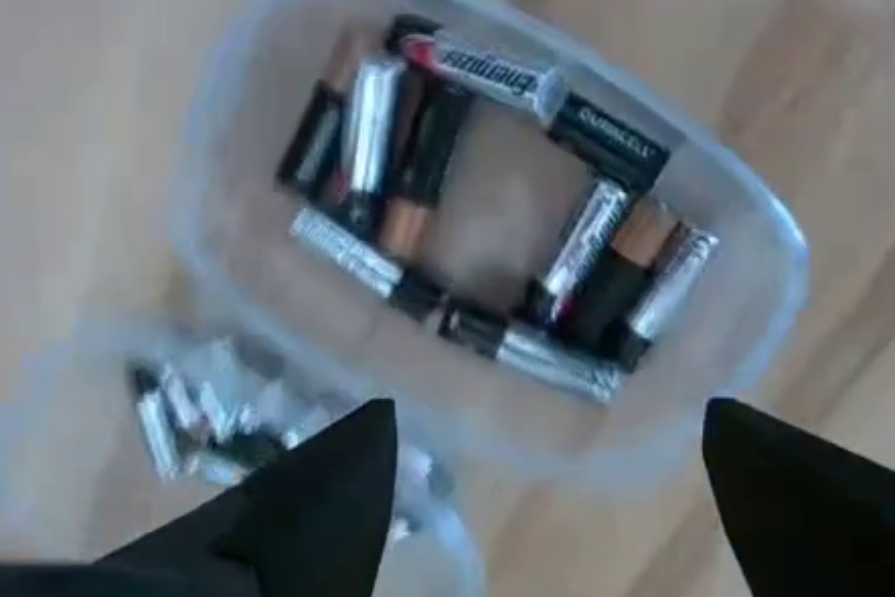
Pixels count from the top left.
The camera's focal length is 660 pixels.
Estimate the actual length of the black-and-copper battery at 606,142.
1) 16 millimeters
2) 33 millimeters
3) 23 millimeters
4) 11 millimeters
2
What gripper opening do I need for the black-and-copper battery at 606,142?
15 millimeters
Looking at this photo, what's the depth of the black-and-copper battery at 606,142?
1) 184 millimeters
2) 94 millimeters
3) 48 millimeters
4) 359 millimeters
1
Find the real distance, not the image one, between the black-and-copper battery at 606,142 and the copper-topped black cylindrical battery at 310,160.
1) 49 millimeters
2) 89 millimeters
2
